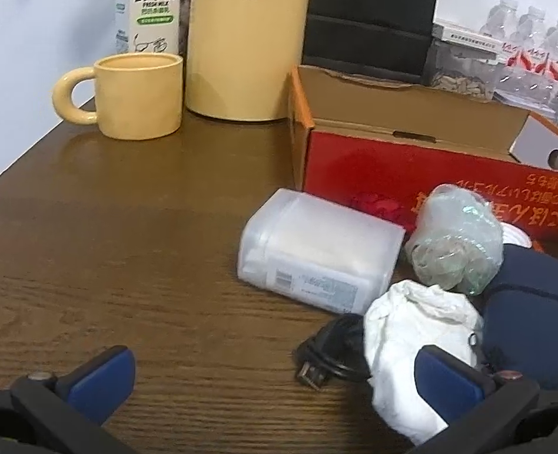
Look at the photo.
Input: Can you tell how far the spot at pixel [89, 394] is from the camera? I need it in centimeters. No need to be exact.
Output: 10cm
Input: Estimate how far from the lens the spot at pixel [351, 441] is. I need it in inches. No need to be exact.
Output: 7in
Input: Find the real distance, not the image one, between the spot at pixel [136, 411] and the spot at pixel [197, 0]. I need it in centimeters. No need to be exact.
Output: 44cm
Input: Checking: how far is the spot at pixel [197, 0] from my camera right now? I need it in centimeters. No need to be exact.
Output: 45cm
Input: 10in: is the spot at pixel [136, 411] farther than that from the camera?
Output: no
